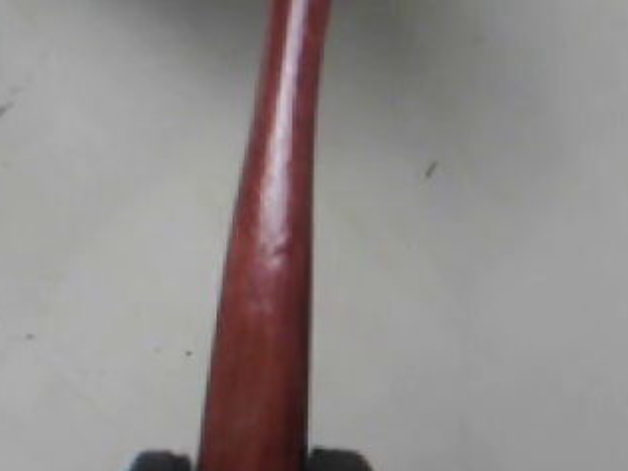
Between the spot at 287,309 and the spot at 152,251, which is at greater depth? Answer in a sentence.
The more distant is the spot at 152,251.
How far away does the spot at 575,434 sit from the point where this was shot? Tell me briefly.
Estimated at 29.0cm.
Farther one, the spot at 619,275 or the spot at 342,191? Tell me briefly.
The spot at 619,275, I'd say.
Determine the distance from the spot at 342,191 to the spot at 575,434. Tell me briefly.
Estimated: 10.8cm.
What's the range from the camera to the spot at 221,181? Tell me briefly.
22.9cm, roughly.
